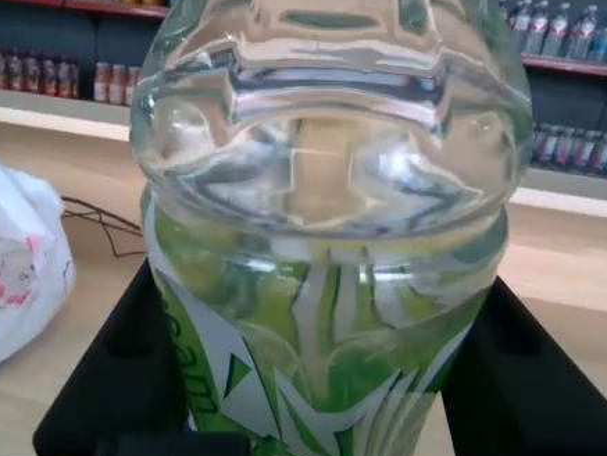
Of point [140, 384] and point [17, 117], the lower depth value goes to point [140, 384].
As far as I can tell, point [604, 188] is 22.7 inches from the camera.
The range offset of point [593, 241] beyond point [104, 380] is 21.1 inches.
As far as I can tell, point [606, 282] is 24.8 inches from the camera.
The distance from the camera to point [57, 267] is 16.8 inches.
